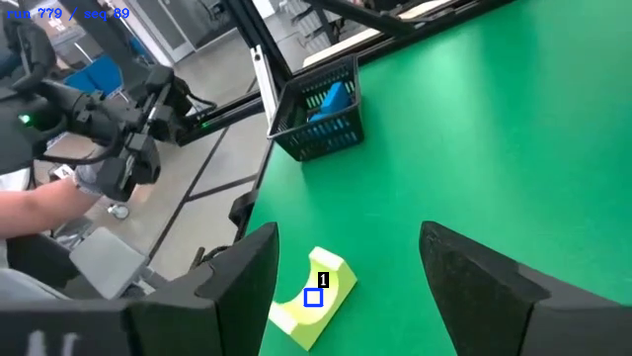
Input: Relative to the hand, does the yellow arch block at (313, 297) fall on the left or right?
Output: Left, as far as I can tell.
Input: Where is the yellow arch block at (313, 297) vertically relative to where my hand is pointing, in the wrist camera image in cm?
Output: It's 10.2 cm down.
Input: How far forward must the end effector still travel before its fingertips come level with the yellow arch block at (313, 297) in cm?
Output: Close to 8.6 cm.
